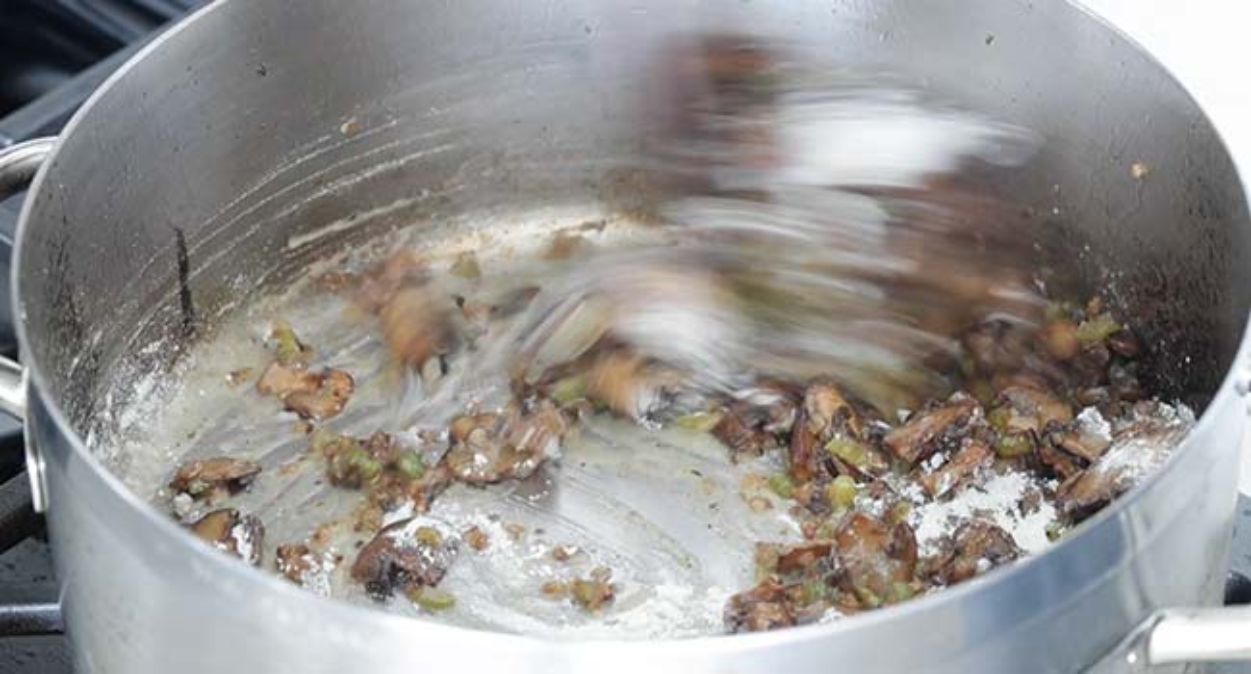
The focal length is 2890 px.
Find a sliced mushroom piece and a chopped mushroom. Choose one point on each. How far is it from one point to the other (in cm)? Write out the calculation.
Sliced mushroom piece: at (1126, 457), depth ≈ 66.5 cm
Chopped mushroom: at (505, 443), depth ≈ 70.8 cm
Gap across the image ≈ 14.5 cm
Depth gap = 70.8 - 66.5 = 4.3 cm
Distance = √(gap across the image² + depth gap²) = √(14.5² + 4.3²) = 15.1 cm
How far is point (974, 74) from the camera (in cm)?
70.0
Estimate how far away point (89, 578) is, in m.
0.552
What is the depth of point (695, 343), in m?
0.736
